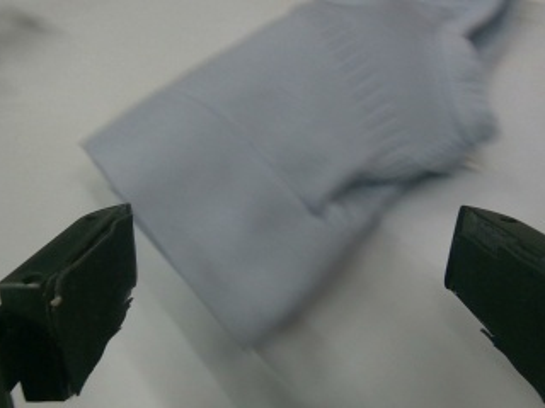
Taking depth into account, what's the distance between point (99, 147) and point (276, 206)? 10.7 cm
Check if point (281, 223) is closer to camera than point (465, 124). yes
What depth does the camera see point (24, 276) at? 5.9 cm
